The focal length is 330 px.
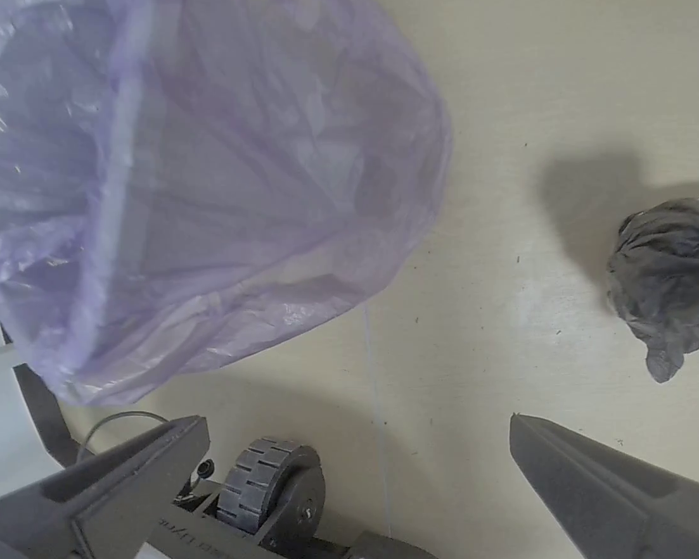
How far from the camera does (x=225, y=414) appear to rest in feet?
1.418

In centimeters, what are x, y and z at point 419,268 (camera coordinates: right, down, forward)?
(6.2, -0.9, 28.9)

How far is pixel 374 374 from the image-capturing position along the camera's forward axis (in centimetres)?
33.0

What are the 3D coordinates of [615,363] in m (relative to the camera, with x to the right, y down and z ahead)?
(0.236, 0.078, 0.239)

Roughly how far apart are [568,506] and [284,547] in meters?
0.321

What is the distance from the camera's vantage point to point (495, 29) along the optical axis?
216 millimetres

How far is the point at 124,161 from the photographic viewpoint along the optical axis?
0.202 ft

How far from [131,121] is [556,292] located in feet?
0.970

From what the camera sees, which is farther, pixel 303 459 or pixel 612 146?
pixel 303 459

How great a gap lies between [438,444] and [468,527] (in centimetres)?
13.8

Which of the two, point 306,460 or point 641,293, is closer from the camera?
point 641,293

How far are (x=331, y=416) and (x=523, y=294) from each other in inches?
9.57

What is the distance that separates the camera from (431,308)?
29.3cm

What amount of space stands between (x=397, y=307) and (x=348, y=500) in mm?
281

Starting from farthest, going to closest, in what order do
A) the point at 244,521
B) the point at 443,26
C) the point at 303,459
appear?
the point at 303,459 > the point at 244,521 > the point at 443,26

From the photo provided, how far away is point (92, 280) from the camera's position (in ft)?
0.238

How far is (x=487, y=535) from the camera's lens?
1.070 ft

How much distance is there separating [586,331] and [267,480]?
324 millimetres

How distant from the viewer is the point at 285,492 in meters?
0.300

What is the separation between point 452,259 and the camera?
27.6 cm

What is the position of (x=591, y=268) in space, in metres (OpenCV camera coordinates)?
(0.200, -0.007, 0.233)

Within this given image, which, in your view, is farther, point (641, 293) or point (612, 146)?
point (612, 146)

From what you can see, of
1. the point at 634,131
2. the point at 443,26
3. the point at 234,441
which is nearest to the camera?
the point at 634,131
